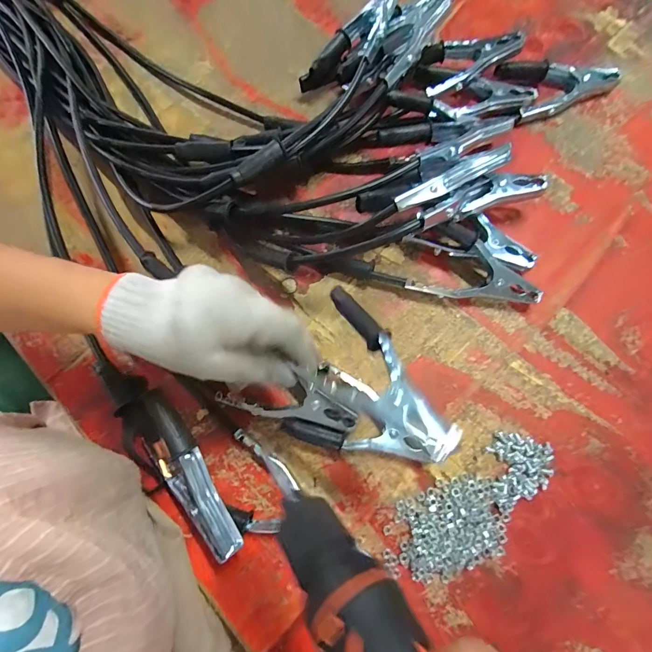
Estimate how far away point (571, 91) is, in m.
0.445
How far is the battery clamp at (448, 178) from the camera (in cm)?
36.6
